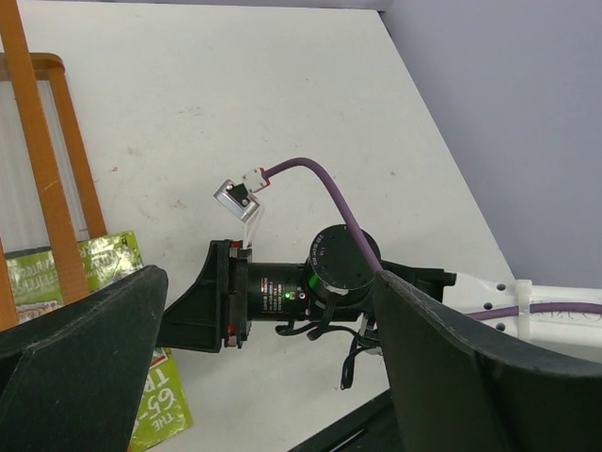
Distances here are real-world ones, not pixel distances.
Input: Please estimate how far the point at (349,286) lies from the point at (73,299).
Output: 221 millimetres
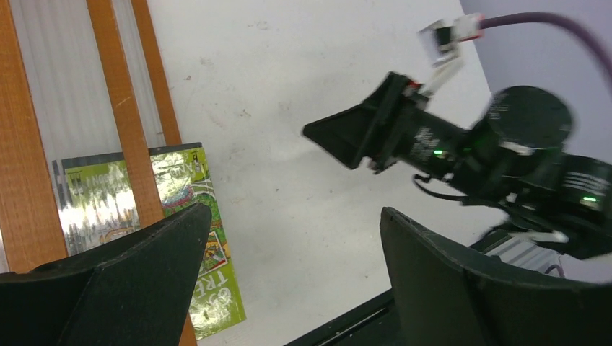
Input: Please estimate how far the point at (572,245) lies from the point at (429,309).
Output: 247 millimetres
